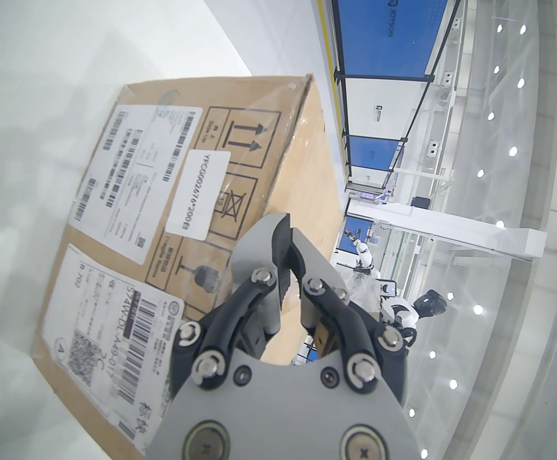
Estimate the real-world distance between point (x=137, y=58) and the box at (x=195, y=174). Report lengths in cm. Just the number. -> 13.5
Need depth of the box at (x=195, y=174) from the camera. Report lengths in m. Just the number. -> 0.117
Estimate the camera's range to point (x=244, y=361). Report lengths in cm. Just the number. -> 6.0
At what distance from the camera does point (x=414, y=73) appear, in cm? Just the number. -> 219.0
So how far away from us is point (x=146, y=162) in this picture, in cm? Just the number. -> 12.9
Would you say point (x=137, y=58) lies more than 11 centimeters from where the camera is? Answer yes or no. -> yes
